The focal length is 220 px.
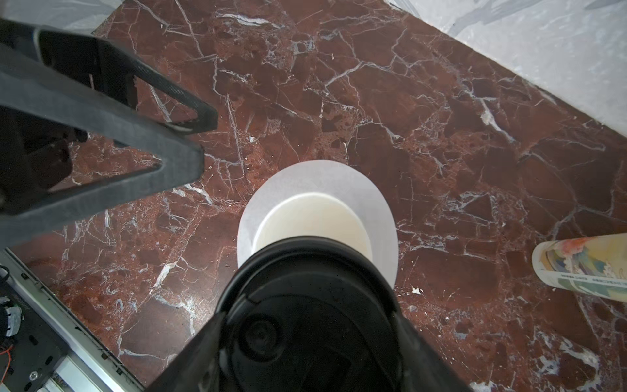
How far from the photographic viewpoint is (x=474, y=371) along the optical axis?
29.5cm

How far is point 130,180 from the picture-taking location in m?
0.09

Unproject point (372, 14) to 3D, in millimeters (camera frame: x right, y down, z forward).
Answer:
(125, -322, 415)

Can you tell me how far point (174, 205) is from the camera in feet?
1.13

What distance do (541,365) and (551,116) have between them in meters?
0.36

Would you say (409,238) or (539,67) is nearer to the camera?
(409,238)

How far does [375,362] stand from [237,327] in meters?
0.05

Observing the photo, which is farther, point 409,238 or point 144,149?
point 409,238

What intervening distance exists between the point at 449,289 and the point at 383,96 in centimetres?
30.2

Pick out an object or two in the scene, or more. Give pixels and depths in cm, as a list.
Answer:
- black lid [305, 305]: 8.5 cm

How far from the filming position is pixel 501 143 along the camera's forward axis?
36.1 cm

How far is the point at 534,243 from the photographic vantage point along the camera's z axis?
1.078 ft

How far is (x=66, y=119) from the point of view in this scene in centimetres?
7.4

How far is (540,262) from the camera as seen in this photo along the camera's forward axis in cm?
31.1

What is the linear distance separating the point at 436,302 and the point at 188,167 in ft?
1.16

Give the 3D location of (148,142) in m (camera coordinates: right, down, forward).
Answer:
(-0.064, -0.021, 0.088)

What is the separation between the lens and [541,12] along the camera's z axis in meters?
0.34

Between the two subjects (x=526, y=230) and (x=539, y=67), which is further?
(x=539, y=67)
